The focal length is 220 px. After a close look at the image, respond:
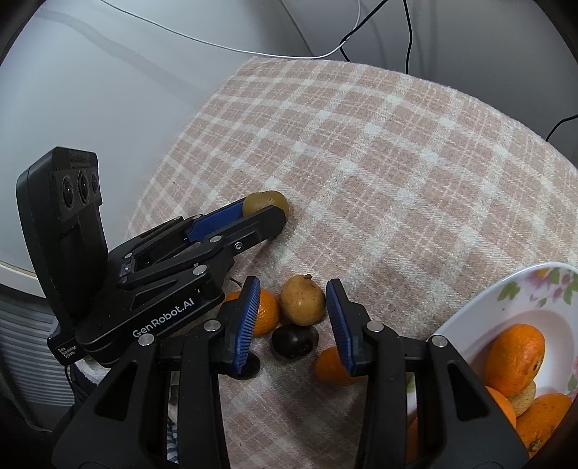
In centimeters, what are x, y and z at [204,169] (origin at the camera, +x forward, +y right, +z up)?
(22.7, -9.5, 6.4)

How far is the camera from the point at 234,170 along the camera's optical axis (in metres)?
0.203

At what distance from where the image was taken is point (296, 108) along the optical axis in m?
0.193

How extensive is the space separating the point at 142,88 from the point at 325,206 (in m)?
0.291

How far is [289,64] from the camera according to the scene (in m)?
0.223

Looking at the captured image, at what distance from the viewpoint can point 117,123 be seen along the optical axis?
0.209 metres

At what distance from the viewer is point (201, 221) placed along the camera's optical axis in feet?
0.505

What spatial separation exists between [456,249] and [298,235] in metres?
0.107

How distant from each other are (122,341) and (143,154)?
0.950ft

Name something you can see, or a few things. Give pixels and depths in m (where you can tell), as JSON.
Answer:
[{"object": "dark plum", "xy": [294, 339], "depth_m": 0.116}, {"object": "white floral plate", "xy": [506, 310]}, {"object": "tan round fruit", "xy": [302, 299], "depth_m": 0.118}]

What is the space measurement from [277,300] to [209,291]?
0.066 m

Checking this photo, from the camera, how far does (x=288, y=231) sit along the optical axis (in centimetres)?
16.0

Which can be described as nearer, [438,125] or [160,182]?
[438,125]

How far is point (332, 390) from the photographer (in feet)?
0.363

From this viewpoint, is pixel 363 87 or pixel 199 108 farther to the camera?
pixel 199 108

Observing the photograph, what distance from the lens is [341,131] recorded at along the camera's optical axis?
0.162m

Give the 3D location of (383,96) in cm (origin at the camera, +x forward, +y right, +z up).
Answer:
(15.3, 7.9, 11.1)

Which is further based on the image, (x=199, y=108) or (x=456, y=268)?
(x=199, y=108)
